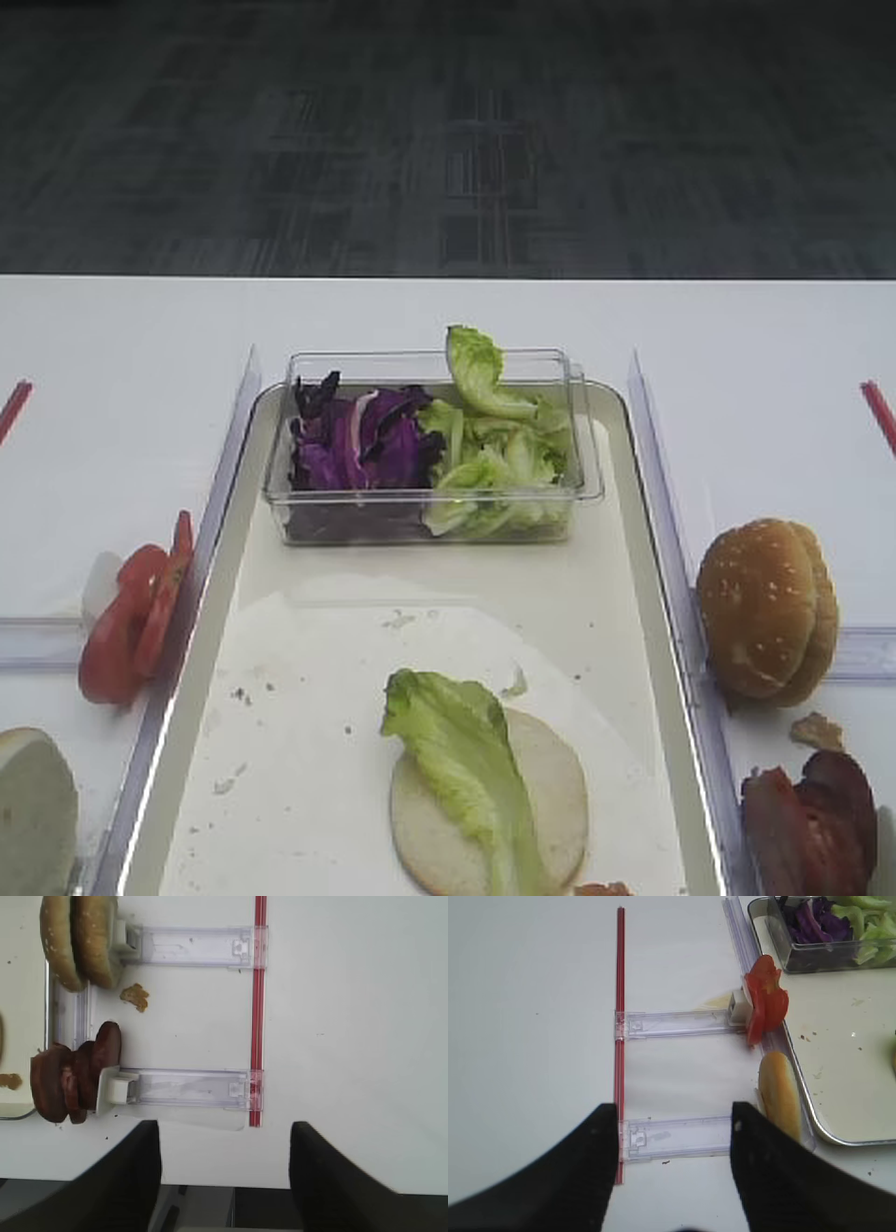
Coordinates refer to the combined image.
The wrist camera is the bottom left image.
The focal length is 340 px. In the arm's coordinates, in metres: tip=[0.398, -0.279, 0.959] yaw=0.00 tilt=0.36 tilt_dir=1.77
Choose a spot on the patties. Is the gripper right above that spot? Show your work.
Patties: at (73, 1079)
Where the gripper would land: (239, 1083)
Offset right in the picture ≈ -0.126 m
Offset up in the picture ≈ 0.008 m
Picture right, in the arm's axes = (cos(yaw), sin(yaw)) = (cos(0.00), sin(0.00)) = (1.000, 0.000)
Picture up, in the arm's axes = (-sin(yaw), cos(yaw)) = (0.000, 1.000)
Move = offset right × picture right + offset up × picture up = -0.126 × (1.000, 0.000) + 0.008 × (0.000, 1.000) = (-0.126, 0.008) m
New position = tip + move = (0.398, -0.279) + (-0.126, 0.008) = (0.272, -0.271) m
Length of the move = √((-0.126)² + 0.008²) = 0.126 m
Lined up (within 0.02 m)? 0.126 ≥ 0.02, so no
